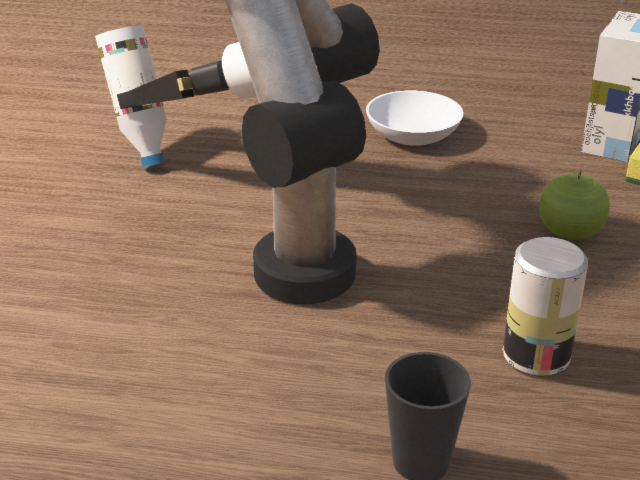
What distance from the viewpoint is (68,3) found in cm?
182.4

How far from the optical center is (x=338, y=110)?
3.176 ft

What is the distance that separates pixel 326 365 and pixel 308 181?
184 mm

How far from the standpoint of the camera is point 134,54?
4.067 feet

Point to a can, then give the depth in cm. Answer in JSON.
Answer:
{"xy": [544, 305], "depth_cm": 89.8}

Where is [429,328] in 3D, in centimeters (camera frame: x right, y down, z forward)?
(11.2, 9.1, 101.0)

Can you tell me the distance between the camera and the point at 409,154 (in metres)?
1.328

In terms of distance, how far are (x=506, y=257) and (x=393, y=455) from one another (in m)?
0.357

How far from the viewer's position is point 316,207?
1006 mm

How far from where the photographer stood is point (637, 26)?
4.160ft

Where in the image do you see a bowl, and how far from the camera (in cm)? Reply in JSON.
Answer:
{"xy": [414, 116], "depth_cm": 140.7}

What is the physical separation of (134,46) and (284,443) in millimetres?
596

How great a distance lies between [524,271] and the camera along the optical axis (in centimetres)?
89.5

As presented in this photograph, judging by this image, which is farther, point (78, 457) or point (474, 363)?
point (474, 363)

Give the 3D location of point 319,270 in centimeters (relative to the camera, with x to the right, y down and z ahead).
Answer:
(-0.1, 3.2, 103.6)

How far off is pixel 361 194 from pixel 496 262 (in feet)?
0.692

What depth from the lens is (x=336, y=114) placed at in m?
0.966

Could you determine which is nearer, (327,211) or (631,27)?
(327,211)

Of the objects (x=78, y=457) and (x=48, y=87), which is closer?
(x=78, y=457)
